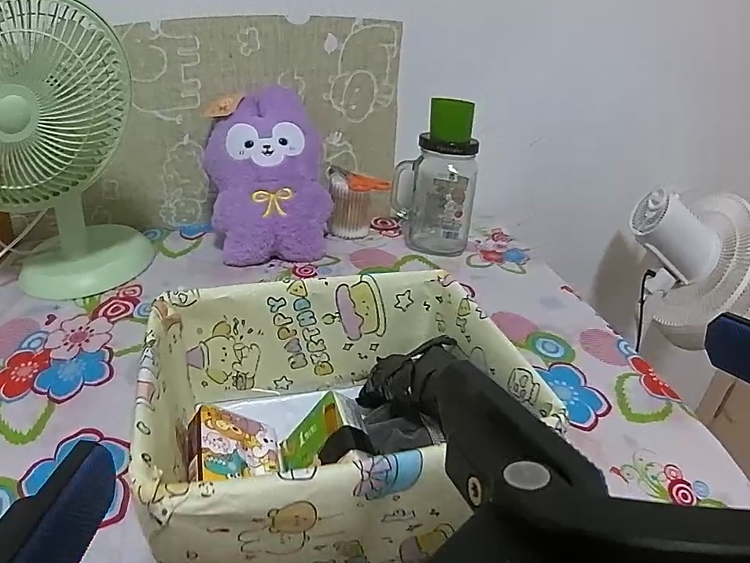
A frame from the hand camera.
Moving leftward in the image from the green lid at pixel [452, 119], is the gripper heading toward or away from the green fan at pixel [33, 136]?
Answer:
Toward.
If we want the green fan at pixel [33, 136] and the green lid at pixel [452, 119] less likely to touch, which way should the green lid at pixel [452, 119] be nudged sideways in the picture, left or right?
Answer:
Right.
Would the green fan at pixel [33, 136] lead if the green fan at pixel [33, 136] and the purple plush toy at pixel [269, 183] got reeled in toward the camera together?
Answer:
Yes.
Would it be a mistake to say the green fan at pixel [33, 136] is farther from the camera than the purple plush toy at pixel [269, 183]?
Answer:
Yes.
